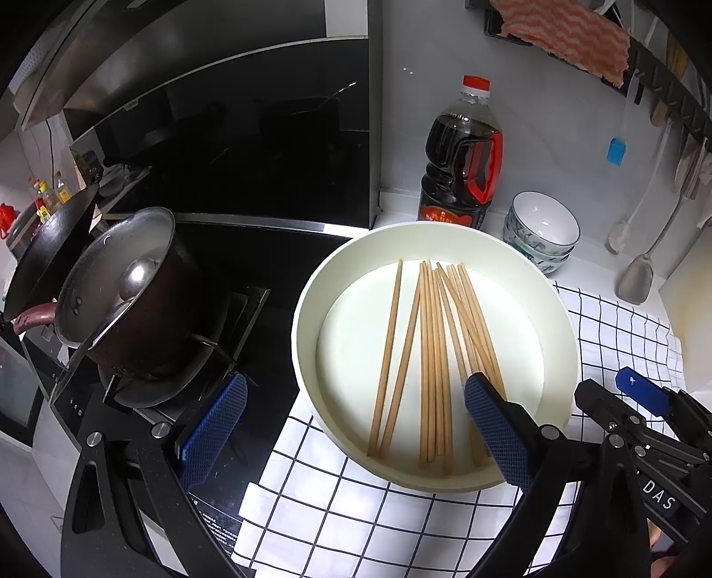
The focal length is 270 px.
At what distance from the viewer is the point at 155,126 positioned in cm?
32.4

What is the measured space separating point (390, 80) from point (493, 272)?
304 millimetres

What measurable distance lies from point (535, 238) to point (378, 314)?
23.3 cm

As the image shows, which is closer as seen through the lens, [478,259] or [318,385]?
[318,385]

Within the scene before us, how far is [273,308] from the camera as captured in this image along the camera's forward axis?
1.140 feet

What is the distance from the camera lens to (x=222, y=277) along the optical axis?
31.9 centimetres

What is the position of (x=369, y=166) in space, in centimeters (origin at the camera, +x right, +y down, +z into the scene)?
(1.7, -17.5, 33.5)

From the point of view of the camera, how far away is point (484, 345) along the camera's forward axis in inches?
10.96

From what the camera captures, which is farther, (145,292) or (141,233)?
(141,233)

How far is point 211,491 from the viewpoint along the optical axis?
7.91 inches

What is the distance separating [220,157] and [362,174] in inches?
9.45

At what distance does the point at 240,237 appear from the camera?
439mm

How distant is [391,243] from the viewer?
328 millimetres

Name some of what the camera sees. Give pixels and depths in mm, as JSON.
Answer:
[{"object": "round white basin", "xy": [307, 311], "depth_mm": 262}, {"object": "dark pot", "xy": [125, 294], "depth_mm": 272}, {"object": "soy sauce bottle", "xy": [463, 156], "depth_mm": 270}]

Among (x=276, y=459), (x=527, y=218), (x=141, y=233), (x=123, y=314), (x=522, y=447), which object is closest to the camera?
(x=522, y=447)

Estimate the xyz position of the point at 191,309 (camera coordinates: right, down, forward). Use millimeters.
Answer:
(-180, 13, 260)

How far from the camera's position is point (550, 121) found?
0.846 feet

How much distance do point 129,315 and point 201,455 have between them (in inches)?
7.18
